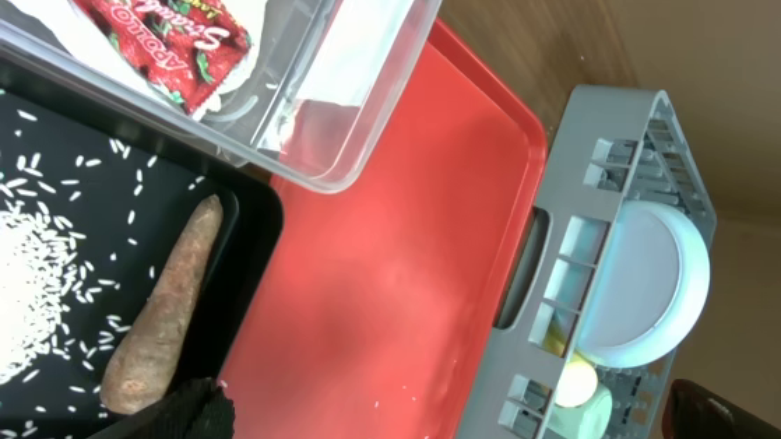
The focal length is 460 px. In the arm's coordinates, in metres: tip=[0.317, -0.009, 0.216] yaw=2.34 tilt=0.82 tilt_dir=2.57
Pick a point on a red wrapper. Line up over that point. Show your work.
Red wrapper: at (172, 30)
Spot straight below the gripper: (145, 218)
Gap right in the image ~ 0.019 m
Gap up in the image ~ 0.094 m
Image right, in the arm's axes = (cos(yaw), sin(yaw)) = (cos(2.34), sin(2.34)) = (-0.696, 0.718)
Image up, in the arm's axes = (-sin(yaw), cos(yaw)) = (-0.718, -0.696)
Move = gap right * image right + gap up * image up = 0.019 * (-0.696, 0.718) + 0.094 * (-0.718, -0.696) = (-0.081, -0.052) m
New position = tip + move = (0.317, -0.009) + (-0.081, -0.052) = (0.236, -0.061) m
Length of the move = sqrt((-0.081)**2 + (-0.052)**2) = 0.096 m
Lined up already (within 0.02 m)? 0.096 >= 0.02, so no
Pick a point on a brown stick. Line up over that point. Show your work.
Brown stick: at (141, 366)
Spot straight below the gripper: (145, 218)
Gap right in the image ~ -0.020 m
Gap up in the image ~ -0.072 m
Image right, in the arm's axes = (cos(yaw), sin(yaw)) = (cos(2.34), sin(2.34)) = (-0.696, 0.718)
Image up, in the arm's axes = (-sin(yaw), cos(yaw)) = (-0.718, -0.696)
Move = gap right * image right + gap up * image up = -0.020 * (-0.696, 0.718) + (-0.072) * (-0.718, -0.696) = (0.066, 0.036) m
New position = tip + move = (0.317, -0.009) + (0.066, 0.036) = (0.383, 0.027) m
Length of the move = sqrt(0.066**2 + 0.036**2) = 0.075 m
Lined up already (within 0.02 m)? 0.075 >= 0.02, so no
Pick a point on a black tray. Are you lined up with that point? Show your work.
Black tray: at (38, 84)
Spot straight below the gripper: (145, 218)
Gap right in the image ~ -0.033 m
Gap up in the image ~ 0.068 m
Image right, in the arm's axes = (cos(yaw), sin(yaw)) = (cos(2.34), sin(2.34)) = (-0.696, 0.718)
Image up, in the arm's axes = (-sin(yaw), cos(yaw)) = (-0.718, -0.696)
Move = gap right * image right + gap up * image up = -0.033 * (-0.696, 0.718) + 0.068 * (-0.718, -0.696) = (-0.026, -0.071) m
New position = tip + move = (0.317, -0.009) + (-0.026, -0.071) = (0.291, -0.080) m
Length of the move = sqrt((-0.026)**2 + (-0.071)**2) = 0.076 m
Lined up (within 0.02 m)? 0.076 >= 0.02, so no
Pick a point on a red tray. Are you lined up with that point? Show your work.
Red tray: at (349, 373)
Spot straight below the gripper: (145, 218)
Gap right in the image ~ 0.127 m
Gap up in the image ~ -0.158 m
Image right, in the arm's axes = (cos(yaw), sin(yaw)) = (cos(2.34), sin(2.34)) = (-0.696, 0.718)
Image up, in the arm's axes = (-sin(yaw), cos(yaw)) = (-0.718, -0.696)
Move = gap right * image right + gap up * image up = 0.127 * (-0.696, 0.718) + (-0.158) * (-0.718, -0.696) = (0.025, 0.201) m
New position = tip + move = (0.317, -0.009) + (0.025, 0.201) = (0.342, 0.192) m
Length of the move = sqrt(0.025**2 + 0.201**2) = 0.203 m
Lined up (within 0.02 m)? 0.203 >= 0.02, so no
